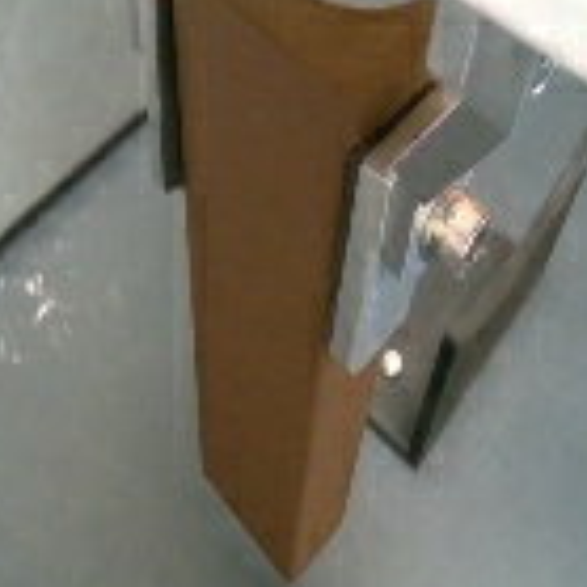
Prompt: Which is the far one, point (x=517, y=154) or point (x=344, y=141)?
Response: point (x=517, y=154)

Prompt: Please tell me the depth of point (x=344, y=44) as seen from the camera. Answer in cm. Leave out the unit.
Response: 12.0

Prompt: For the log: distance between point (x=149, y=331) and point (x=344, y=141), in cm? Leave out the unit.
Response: 23.8

